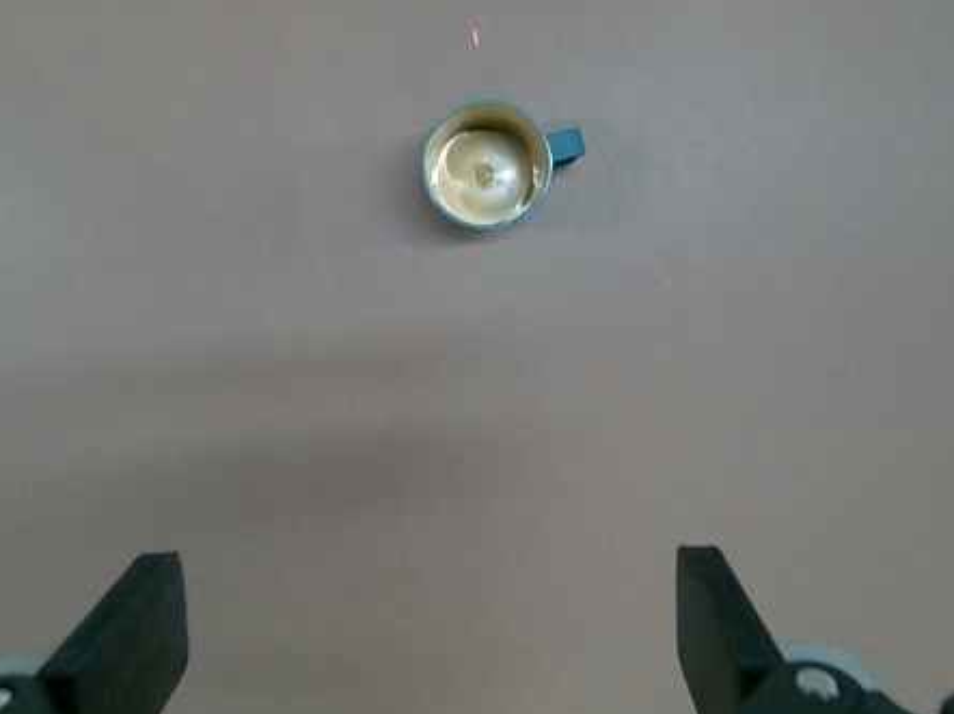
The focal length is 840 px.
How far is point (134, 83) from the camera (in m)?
0.622
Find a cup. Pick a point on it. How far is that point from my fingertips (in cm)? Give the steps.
Where the fingertips would meet: pixel (431, 564), depth ≈ 16.4 cm
Cup: pixel (488, 160), depth ≈ 61.8 cm
Ahead = object depth - fingertip depth = 61.8 - 16.4 = 45.4 cm
Right of the fingertips ≈ 1.2 cm
Down from the fingertips ≈ -13.3 cm
Straight-line distance = √(ahead² + right² + down²) = √(45.4² + 1.2² + (-13.3)²) = 47.3 cm
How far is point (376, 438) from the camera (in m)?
0.623
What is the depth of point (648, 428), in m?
0.622
